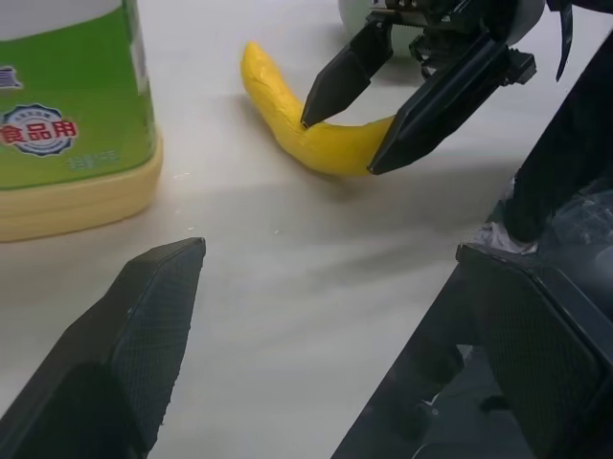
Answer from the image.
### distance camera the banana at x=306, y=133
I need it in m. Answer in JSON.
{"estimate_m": 0.230}

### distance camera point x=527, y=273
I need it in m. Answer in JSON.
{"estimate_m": 0.073}

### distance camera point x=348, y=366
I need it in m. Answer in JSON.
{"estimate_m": 0.175}

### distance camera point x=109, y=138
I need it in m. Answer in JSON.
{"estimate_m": 0.157}

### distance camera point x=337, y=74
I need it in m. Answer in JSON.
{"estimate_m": 0.223}

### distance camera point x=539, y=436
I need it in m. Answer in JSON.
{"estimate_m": 0.066}

